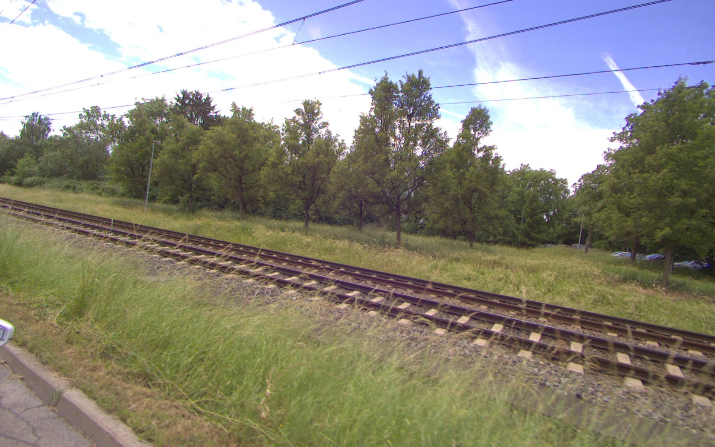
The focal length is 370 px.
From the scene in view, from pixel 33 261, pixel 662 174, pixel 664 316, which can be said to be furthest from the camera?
pixel 662 174

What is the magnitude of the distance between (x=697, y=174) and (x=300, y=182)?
20755 mm

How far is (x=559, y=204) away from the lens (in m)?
65.0

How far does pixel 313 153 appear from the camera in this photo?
24735 mm

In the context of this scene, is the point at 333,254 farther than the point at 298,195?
No

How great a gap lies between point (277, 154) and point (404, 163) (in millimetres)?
11008

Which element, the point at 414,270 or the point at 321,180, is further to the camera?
the point at 321,180

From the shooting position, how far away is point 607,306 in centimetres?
1223

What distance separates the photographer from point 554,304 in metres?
11.9

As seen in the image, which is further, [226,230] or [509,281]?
[226,230]

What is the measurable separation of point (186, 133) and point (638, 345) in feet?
120

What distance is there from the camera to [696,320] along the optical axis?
1101 centimetres

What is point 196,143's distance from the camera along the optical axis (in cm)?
3525

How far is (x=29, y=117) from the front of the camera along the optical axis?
220ft

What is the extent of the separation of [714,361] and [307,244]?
1571 cm

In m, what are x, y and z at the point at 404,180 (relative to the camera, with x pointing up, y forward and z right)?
(2.77, 19.95, 2.46)

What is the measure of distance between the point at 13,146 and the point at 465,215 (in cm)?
8044

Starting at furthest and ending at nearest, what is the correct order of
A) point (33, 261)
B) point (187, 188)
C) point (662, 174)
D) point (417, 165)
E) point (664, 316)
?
1. point (187, 188)
2. point (417, 165)
3. point (662, 174)
4. point (664, 316)
5. point (33, 261)

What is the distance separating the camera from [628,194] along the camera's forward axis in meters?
17.8

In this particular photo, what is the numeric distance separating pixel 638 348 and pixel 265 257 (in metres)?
10.6

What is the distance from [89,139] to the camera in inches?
2215

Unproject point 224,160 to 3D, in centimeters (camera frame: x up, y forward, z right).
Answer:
(616, 3229, -1185)

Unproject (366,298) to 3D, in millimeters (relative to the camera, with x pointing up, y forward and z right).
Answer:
(-1419, 8403, 166)
